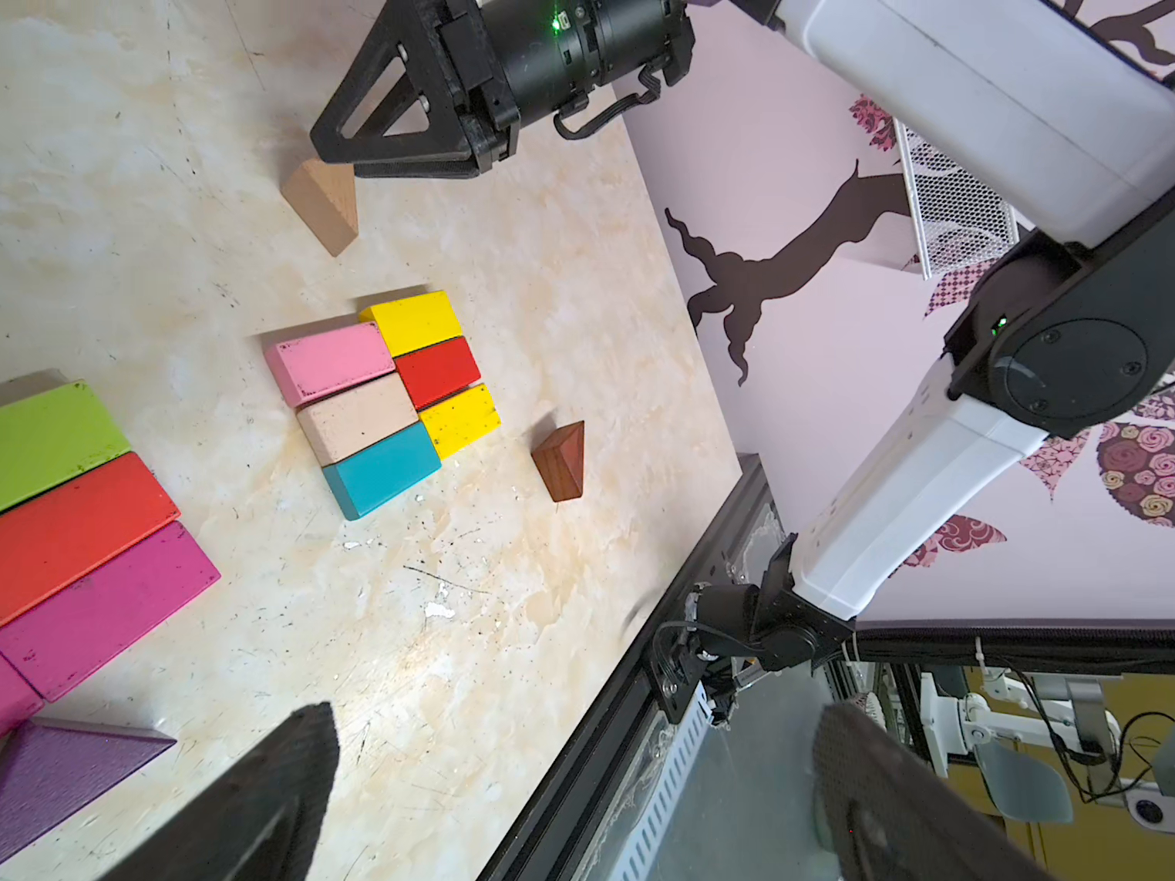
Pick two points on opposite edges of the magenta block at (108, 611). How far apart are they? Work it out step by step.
Real size ≈ 2.8 cm
Opposite edges: (83, 578), (132, 643)
Size in the image = √((132 − 83)² + (643 − 578)²) = 81 px
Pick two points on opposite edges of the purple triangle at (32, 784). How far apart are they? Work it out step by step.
Real size ≈ 2.8 cm
Opposite edges: (5, 745), (59, 823)
Size in the image = √((59 − 5)² + (823 − 745)²) = 95 px
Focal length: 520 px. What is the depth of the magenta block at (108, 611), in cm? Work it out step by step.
Distance = focal length × real size / size in the image = 520 × 2.8 / 81 = 18.0 cm
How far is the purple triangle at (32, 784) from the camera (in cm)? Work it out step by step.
Distance = focal length × real size / size in the image = 520 × 2.8 / 95 = 15.3 cm
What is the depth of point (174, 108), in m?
0.251
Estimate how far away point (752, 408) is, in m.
0.782
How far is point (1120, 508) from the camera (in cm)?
58.3
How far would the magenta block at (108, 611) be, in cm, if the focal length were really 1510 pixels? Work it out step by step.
Distance = focal length × real size / size in the image = 1510 × 2.8 / 81 = 52.2 cm
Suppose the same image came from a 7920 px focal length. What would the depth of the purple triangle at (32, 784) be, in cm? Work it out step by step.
Distance = focal length × real size / size in the image = 7920 × 2.8 / 95 = 233.4 cm
